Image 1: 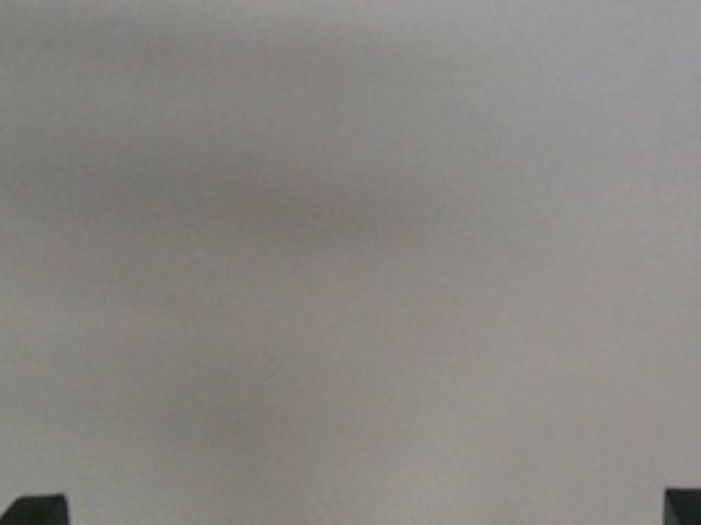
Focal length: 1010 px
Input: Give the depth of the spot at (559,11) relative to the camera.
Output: 58.2 centimetres
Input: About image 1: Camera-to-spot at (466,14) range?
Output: 58.9 centimetres
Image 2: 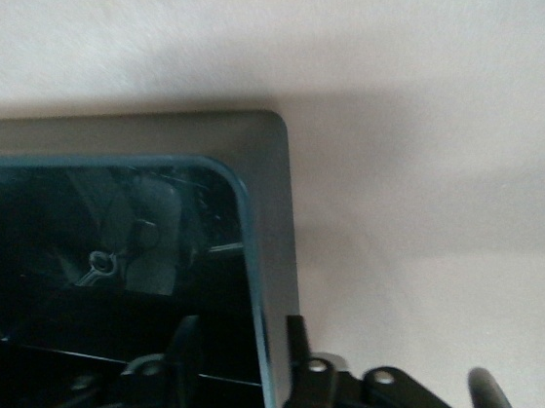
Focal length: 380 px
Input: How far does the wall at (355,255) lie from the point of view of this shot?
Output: 24.2 centimetres
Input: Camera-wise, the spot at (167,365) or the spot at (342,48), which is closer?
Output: the spot at (167,365)
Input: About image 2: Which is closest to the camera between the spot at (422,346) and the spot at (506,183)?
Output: the spot at (506,183)
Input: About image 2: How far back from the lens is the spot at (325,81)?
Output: 20.0 centimetres
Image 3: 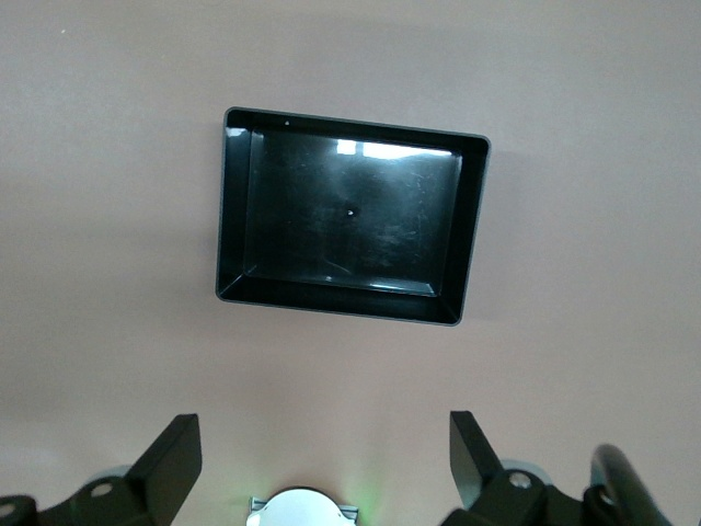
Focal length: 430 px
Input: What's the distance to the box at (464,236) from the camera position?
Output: 57.2 centimetres
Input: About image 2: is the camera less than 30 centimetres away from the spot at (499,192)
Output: yes
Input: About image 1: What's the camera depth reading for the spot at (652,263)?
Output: 62.7 centimetres
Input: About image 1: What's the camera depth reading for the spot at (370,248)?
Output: 64.8 centimetres
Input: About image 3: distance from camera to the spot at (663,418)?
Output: 67.8 centimetres
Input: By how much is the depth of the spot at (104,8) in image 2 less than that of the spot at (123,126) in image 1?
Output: 43.3 centimetres
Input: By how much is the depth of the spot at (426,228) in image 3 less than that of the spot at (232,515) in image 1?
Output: 9.7 centimetres
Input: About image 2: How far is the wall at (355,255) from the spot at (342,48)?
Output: 12.5 centimetres
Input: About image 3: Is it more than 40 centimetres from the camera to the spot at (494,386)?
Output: yes
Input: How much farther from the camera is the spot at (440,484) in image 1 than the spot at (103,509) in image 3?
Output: 60.3 centimetres
